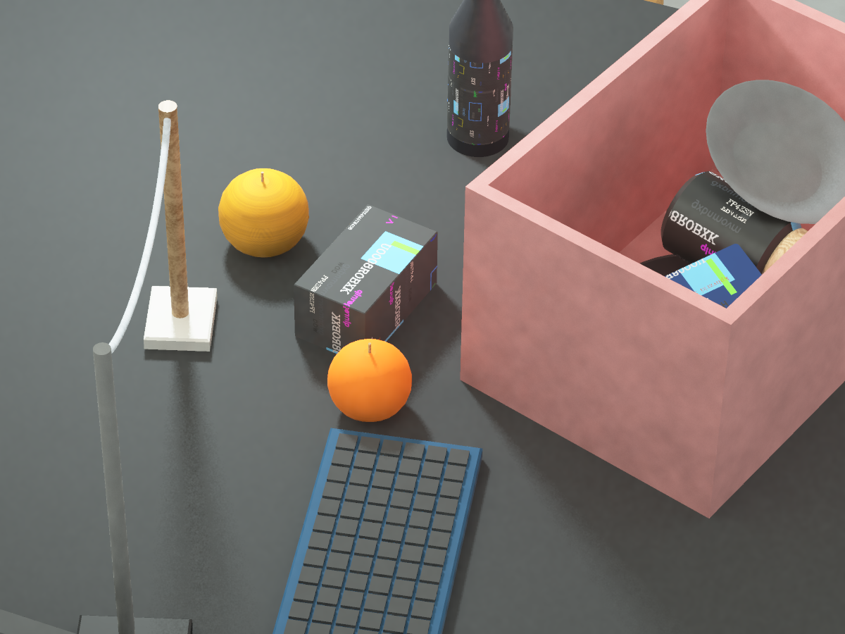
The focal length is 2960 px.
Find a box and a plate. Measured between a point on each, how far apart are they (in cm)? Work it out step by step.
Box: pixel (365, 281), depth ≈ 256.0 cm
Plate: pixel (779, 148), depth ≈ 252.3 cm
Gap across the image ≈ 37.0 cm
Depth gap = 256.0 - 252.3 = 3.7 cm
Distance = √(gap across the image² + depth gap²) = √(37.0² + 3.7²) = 37.2 cm
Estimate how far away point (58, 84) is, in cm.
285.2
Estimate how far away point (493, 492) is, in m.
2.466
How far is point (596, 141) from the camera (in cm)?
254.1
